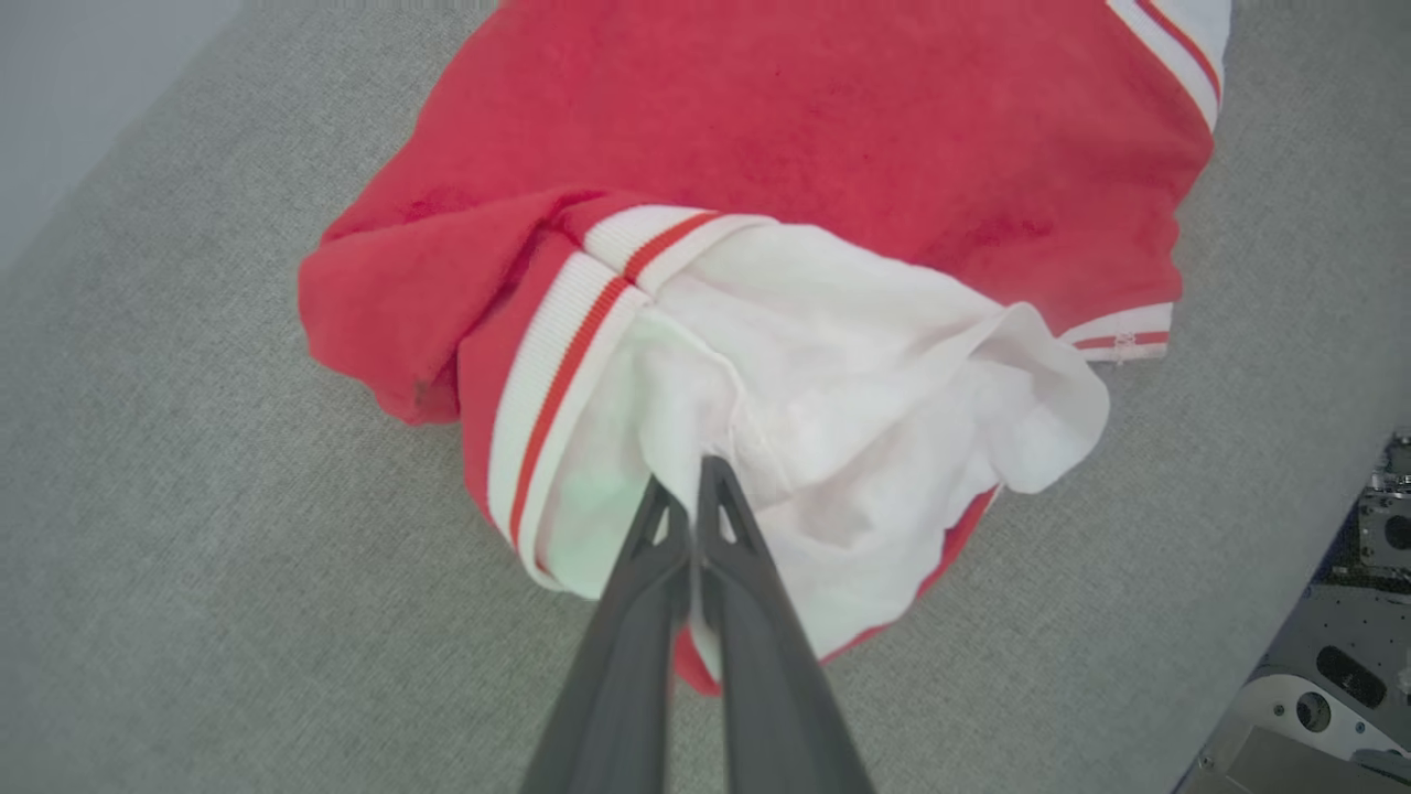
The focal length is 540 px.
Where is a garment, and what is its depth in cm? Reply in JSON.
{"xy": [762, 233], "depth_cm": 10.8}
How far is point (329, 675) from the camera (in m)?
0.163
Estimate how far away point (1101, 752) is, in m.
0.165
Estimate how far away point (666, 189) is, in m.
0.148
